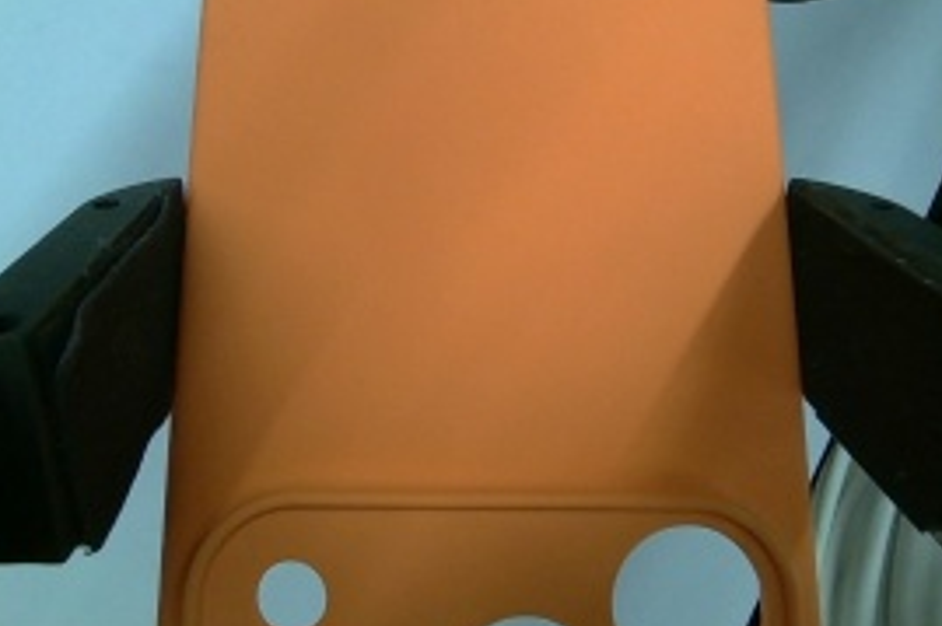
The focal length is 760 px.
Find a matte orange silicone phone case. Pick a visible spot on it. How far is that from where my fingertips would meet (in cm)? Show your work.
Where the fingertips would meet: pixel (502, 237), depth ≈ 11.2 cm
Matte orange silicone phone case: pixel (488, 389), depth ≈ 8.8 cm
Forward = object depth − fingertip depth = 8.8 − 11.2 = -2.4 cm
Right of the fingertips ≈ -0.4 cm
Down from the fingertips ≈ 1.7 cm
Straight-line distance = √(forward² + right² + down²) = √((-2.4)² + (-0.4)² + 1.7²) = 3.0 cm
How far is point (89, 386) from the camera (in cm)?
7.2
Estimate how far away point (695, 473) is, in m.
0.087
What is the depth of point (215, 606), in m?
0.084
